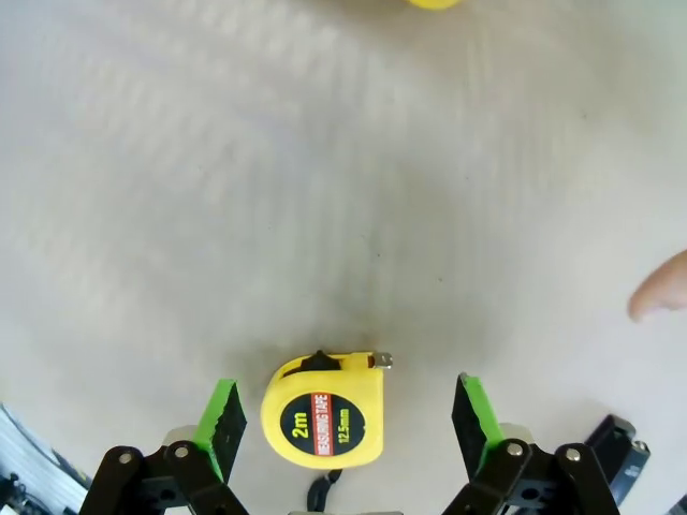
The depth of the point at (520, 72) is 5.5 inches.
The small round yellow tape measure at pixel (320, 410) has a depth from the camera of 6.5 inches.
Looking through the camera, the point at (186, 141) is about 6.0 inches away.
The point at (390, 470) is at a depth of 8.0 inches.
